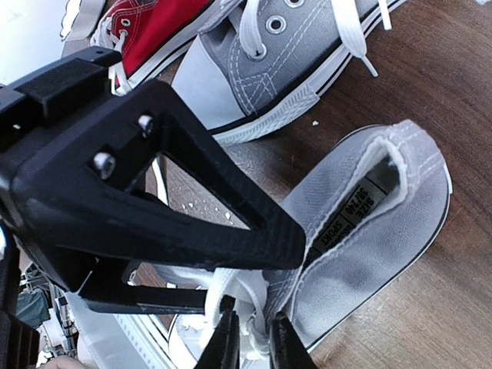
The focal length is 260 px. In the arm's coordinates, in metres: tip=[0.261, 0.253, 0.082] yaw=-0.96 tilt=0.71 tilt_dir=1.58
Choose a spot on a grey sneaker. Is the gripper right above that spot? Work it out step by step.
Grey sneaker: at (264, 59)
Going straight down, the gripper lands at: (255, 321)
Error right in the picture ≈ -0.010 m, ignoring height (the point only appears right of the landing spot because of the viewpoint)
Error up in the picture ≈ 0.112 m
Picture right, in the arm's axes = (cos(yaw), sin(yaw)) = (cos(-0.96), sin(-0.96)) = (0.574, -0.819)
Picture up, in the arm's axes = (-sin(yaw), cos(yaw)) = (0.819, 0.574)
Move = error right × picture right + error up × picture up = -0.010 × (0.574, -0.819) + 0.112 × (0.819, 0.574) = (0.086, 0.072) m
New position = tip + move = (0.261, 0.253) + (0.086, 0.072) = (0.347, 0.325) m
Length of the move = √(0.086² + 0.072²) = 0.112 m
Lined up (within 0.02 m)? 0.112 ≥ 0.02, so no
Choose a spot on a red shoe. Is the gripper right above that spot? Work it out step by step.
Red shoe: at (151, 31)
Going straight down, the gripper lands at: (255, 321)
Error right in the picture ≈ -0.115 m
Error up in the picture ≈ 0.174 m
Picture right, in the arm's axes = (cos(yaw), sin(yaw)) = (cos(-0.96), sin(-0.96)) = (0.574, -0.819)
Picture up, in the arm's axes = (-sin(yaw), cos(yaw)) = (0.819, 0.574)
Move = error right × picture right + error up × picture up = -0.115 × (0.574, -0.819) + 0.174 × (0.819, 0.574) = (0.076, 0.194) m
New position = tip + move = (0.261, 0.253) + (0.076, 0.194) = (0.337, 0.447) m
Length of the move = √(0.076² + 0.194²) = 0.208 m
Lined up (within 0.02 m)? 0.208 ≥ 0.02, so no
